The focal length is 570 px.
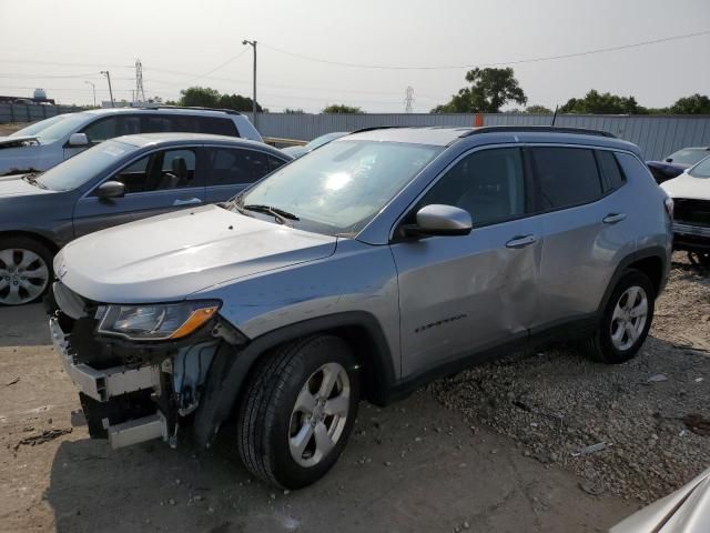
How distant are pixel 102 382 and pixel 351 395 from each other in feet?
3.78

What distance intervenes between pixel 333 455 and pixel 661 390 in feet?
8.57

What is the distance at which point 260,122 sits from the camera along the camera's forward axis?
4616 cm

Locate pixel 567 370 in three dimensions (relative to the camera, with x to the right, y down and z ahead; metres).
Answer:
(1.63, 0.80, 4.35)

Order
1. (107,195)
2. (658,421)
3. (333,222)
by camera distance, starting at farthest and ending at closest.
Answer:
(107,195), (658,421), (333,222)

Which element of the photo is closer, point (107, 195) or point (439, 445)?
point (439, 445)

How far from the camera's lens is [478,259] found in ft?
10.5

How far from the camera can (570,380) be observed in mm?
4156

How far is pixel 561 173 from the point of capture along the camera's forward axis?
12.6ft

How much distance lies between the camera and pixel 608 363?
14.6 ft

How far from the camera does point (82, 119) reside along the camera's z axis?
27.3ft

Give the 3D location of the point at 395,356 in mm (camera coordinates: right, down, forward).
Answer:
(208, 465, 2918)

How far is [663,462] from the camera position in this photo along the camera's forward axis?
125 inches

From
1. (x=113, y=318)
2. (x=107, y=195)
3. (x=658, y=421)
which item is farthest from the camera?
(x=107, y=195)

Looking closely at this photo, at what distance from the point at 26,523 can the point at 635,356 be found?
432cm

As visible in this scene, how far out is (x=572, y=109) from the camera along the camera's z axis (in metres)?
60.6

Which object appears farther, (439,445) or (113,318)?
(439,445)

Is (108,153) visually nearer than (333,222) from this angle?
No

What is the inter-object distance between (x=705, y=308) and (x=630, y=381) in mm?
2502

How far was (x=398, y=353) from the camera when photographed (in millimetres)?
2928

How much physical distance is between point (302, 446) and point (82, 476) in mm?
1134

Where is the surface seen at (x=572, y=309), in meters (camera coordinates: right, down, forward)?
(1.50, 0.29, 3.90)

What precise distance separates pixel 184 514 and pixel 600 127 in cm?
2627
